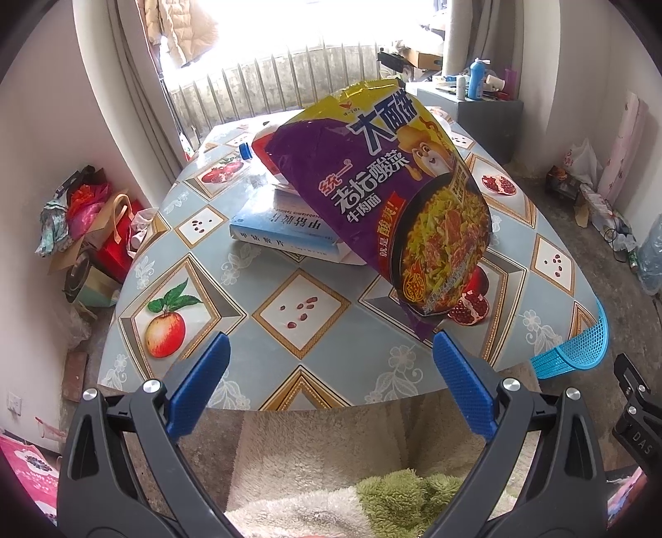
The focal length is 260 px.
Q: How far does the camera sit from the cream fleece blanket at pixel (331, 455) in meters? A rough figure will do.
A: 0.17 m
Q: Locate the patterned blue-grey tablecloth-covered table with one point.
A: (215, 290)
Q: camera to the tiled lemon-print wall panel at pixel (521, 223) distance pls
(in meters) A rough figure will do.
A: There isn't a tiled lemon-print wall panel in this view.
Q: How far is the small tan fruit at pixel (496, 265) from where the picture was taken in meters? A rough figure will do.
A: This image doesn't seem to have a small tan fruit in it.
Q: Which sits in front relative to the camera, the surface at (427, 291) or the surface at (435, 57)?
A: The surface at (427, 291)
